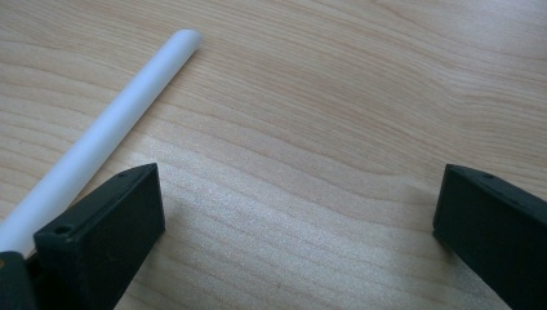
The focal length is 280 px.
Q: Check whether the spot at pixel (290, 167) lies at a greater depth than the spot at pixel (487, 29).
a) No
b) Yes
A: a) No
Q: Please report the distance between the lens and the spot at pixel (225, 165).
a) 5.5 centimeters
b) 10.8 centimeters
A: b) 10.8 centimeters
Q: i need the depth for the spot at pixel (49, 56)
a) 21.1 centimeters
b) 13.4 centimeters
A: b) 13.4 centimeters
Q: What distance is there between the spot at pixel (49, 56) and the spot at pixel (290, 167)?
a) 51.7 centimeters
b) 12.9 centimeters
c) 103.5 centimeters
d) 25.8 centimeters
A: b) 12.9 centimeters
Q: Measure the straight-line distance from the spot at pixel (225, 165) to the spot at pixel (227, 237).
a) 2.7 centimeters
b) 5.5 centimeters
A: a) 2.7 centimeters
